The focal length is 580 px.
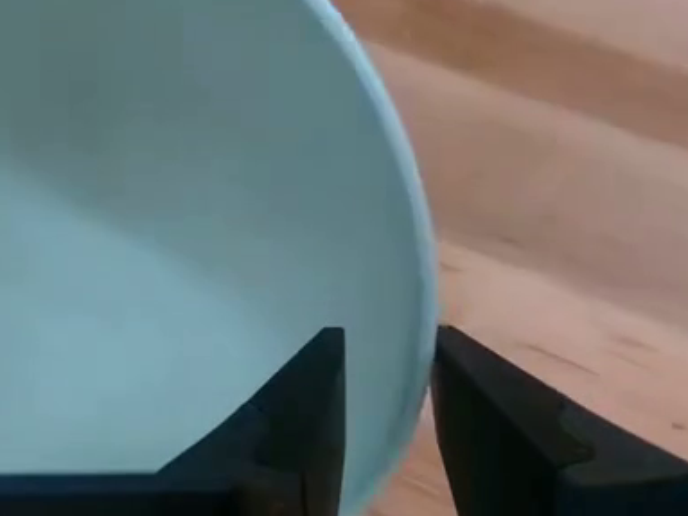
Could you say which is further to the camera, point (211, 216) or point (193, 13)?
point (211, 216)

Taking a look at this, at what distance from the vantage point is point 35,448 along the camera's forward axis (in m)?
0.149

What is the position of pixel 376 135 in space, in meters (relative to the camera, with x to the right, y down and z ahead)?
(0.006, -0.022, 0.107)

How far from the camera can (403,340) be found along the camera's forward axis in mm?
114

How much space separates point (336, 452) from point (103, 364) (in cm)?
9.4

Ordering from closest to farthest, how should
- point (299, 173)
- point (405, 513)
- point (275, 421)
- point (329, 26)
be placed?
point (275, 421) < point (329, 26) < point (299, 173) < point (405, 513)

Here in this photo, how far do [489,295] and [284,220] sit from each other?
75mm

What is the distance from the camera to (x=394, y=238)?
113mm

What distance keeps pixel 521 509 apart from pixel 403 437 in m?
0.047

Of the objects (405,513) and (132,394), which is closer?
(132,394)

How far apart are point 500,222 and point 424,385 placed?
0.076 m

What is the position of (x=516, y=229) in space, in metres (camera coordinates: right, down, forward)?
(0.050, -0.008, 0.169)

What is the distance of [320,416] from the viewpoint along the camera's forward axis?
0.071 m

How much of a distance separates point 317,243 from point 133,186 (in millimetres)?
53

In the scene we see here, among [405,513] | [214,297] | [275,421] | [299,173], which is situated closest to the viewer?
[275,421]

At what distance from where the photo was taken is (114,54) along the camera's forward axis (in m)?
0.128

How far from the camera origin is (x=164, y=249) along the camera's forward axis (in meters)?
0.151

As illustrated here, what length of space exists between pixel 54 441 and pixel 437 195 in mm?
123

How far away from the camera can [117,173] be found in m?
0.147

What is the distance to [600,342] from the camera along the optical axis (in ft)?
0.571

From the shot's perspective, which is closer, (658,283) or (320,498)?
(320,498)

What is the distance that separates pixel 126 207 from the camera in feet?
0.492

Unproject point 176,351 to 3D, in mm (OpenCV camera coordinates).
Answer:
(-43, 24, 151)
